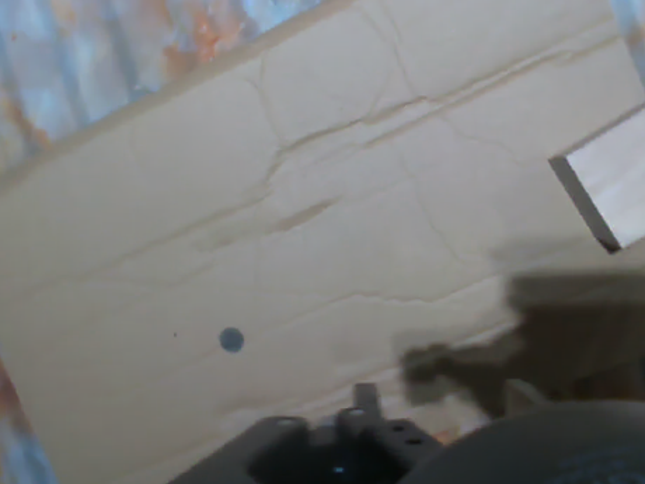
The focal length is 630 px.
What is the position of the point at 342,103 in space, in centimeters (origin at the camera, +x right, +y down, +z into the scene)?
(1.3, -9.1, 41.7)

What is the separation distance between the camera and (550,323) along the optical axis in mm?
407

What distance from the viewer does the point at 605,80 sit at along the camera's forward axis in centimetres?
38.6

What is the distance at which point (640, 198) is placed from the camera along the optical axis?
0.336 m

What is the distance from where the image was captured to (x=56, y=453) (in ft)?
1.597

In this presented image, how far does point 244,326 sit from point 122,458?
0.467 feet

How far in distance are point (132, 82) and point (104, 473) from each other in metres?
0.290

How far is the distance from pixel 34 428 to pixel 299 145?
0.297 meters

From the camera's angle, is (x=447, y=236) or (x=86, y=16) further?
(x=86, y=16)

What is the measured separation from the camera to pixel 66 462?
0.486 meters

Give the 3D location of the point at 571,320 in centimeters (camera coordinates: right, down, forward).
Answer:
(16.0, 5.0, 40.4)

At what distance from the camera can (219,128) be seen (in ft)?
1.426

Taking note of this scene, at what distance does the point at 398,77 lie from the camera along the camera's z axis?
40.9 cm

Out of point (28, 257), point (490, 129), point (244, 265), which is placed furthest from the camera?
point (28, 257)

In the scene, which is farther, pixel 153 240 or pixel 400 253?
pixel 153 240

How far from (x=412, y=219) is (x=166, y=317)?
190 mm

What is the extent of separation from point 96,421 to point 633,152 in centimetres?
40.6

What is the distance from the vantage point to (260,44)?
427 mm

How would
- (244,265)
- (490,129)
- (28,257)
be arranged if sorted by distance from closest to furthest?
(490,129)
(244,265)
(28,257)

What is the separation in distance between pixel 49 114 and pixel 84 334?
162mm

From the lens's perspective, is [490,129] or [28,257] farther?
[28,257]

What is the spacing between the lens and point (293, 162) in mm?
428

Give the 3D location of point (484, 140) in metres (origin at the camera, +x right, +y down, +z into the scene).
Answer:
(0.103, -0.064, 0.403)
